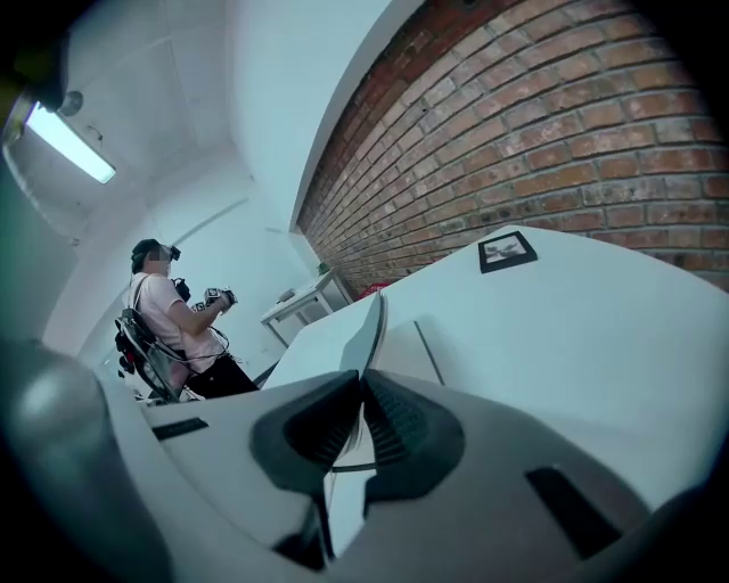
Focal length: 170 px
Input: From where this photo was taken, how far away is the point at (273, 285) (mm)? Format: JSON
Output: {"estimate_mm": 2044}
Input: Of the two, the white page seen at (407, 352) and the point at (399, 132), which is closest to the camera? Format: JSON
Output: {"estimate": "white page seen at (407, 352)"}
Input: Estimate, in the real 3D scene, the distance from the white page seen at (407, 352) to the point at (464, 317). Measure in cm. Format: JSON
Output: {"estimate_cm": 10.5}
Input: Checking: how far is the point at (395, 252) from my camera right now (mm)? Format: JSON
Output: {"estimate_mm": 942}
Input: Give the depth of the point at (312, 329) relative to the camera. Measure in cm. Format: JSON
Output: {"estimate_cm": 55.3}
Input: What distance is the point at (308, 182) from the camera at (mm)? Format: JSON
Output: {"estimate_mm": 1076}
